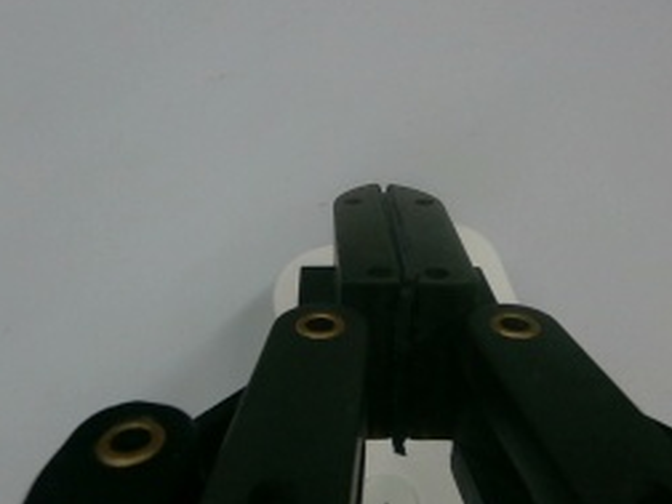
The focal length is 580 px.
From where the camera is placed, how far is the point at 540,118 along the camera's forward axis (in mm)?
237

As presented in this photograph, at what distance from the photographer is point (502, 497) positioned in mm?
69

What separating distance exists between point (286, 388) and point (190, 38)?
23.8 cm

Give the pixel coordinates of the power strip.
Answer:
(486, 262)

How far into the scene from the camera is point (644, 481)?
5.3 centimetres

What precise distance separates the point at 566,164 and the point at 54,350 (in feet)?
0.65

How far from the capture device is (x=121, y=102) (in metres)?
0.25

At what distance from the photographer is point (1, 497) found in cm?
17.0

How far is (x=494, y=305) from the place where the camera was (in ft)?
0.27

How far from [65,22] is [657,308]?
28.0 cm

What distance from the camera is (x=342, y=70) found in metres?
0.25

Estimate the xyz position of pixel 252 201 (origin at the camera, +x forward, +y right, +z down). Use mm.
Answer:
(220, -32, -19)

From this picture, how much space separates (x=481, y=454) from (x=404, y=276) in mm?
27

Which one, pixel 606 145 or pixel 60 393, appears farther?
pixel 606 145

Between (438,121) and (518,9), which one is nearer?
(438,121)

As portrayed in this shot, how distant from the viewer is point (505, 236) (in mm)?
210

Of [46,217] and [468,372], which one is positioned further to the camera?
[46,217]

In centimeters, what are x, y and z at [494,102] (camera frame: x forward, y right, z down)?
(24.2, 6.6, -6.2)
